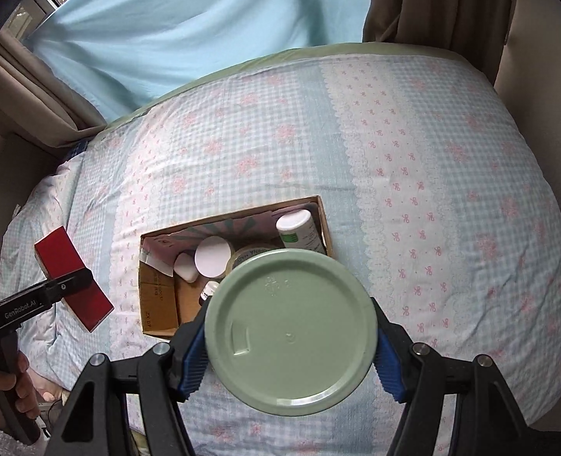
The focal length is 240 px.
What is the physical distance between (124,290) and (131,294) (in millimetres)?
30

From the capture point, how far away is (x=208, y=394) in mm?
340

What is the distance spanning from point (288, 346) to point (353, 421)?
34.3cm

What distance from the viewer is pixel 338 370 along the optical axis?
0.07 metres

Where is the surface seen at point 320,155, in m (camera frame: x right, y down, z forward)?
(0.074, -0.139, 0.432)

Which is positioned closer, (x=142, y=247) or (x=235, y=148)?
(x=142, y=247)

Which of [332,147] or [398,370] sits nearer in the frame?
[398,370]

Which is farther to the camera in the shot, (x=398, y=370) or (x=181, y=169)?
(x=181, y=169)

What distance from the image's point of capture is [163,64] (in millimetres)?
714

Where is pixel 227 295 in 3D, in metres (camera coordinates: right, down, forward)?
(-0.020, 0.025, 0.084)

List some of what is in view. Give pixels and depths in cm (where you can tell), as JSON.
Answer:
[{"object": "light blue curtain", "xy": [172, 26]}, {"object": "beige wall", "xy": [553, 72]}, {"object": "blue checked floral quilt", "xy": [424, 169], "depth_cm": 37.2}, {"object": "round pale green jar", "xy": [290, 331], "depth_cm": 7.9}]

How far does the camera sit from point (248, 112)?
1.691 feet

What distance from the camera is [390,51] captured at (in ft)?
1.57

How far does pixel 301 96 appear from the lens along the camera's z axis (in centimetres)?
49.3

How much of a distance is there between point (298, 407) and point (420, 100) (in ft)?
1.93

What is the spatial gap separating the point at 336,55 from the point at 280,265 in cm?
65.7

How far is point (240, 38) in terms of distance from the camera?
66.7 centimetres

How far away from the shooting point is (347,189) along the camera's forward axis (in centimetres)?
39.9
